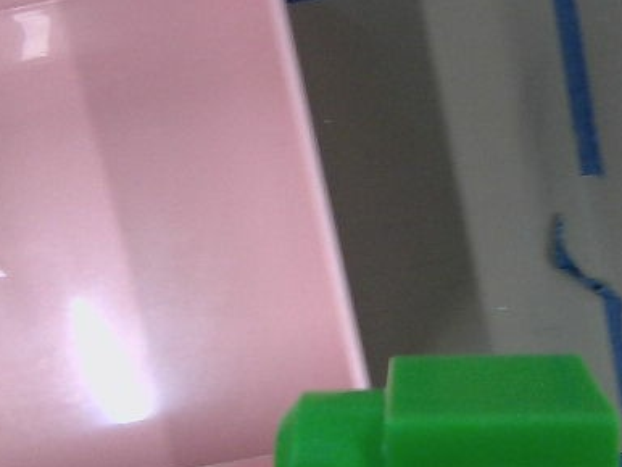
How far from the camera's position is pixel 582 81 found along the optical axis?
312 millimetres

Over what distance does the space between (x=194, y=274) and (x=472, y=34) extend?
6.21 inches

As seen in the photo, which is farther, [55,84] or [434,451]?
[55,84]

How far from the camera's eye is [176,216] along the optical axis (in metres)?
0.331

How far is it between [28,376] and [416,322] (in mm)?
174

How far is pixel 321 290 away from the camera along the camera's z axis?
32.7 cm

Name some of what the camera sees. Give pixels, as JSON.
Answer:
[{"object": "box wall", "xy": [310, 190]}]

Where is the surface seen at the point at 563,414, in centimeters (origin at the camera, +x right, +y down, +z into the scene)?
(4.0, 2.9, 11.5)

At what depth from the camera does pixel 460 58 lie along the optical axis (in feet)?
1.035

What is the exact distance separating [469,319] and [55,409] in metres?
0.188

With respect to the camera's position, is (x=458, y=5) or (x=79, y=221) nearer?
(x=458, y=5)

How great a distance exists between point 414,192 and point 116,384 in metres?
0.157

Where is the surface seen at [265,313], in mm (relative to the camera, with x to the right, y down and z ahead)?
(-20, 35, 330)

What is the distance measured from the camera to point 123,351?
1.110ft

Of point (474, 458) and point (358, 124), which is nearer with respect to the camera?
point (474, 458)

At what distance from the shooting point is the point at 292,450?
0.429 ft

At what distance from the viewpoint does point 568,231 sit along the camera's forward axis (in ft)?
1.041

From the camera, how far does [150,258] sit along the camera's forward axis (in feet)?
1.095
